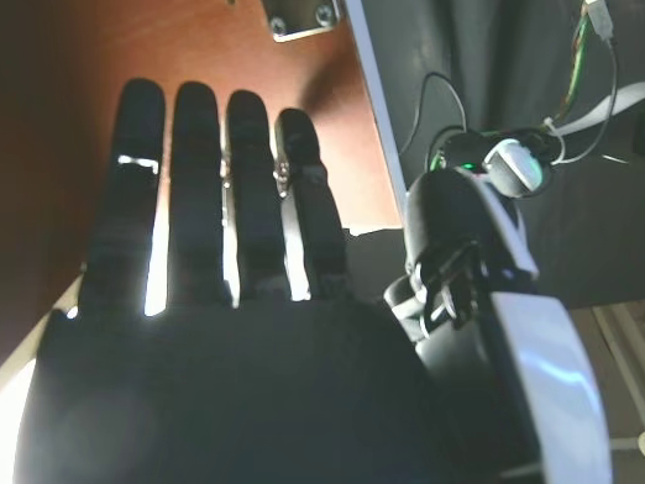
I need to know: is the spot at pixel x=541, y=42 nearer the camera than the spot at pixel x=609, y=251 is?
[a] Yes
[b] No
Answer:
a
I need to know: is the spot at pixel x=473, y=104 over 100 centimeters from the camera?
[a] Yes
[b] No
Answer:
b
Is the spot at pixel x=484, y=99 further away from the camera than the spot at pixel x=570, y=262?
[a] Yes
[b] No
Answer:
b
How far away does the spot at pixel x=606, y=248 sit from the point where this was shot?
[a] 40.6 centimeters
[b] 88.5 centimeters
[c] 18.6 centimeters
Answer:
b
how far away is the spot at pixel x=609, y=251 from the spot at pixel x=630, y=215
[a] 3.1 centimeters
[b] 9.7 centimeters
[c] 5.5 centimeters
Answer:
b
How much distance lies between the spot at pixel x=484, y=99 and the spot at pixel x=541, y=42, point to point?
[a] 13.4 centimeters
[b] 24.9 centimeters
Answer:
a
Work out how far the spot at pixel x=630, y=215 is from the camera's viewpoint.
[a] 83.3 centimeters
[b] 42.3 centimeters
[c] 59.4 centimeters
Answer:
a
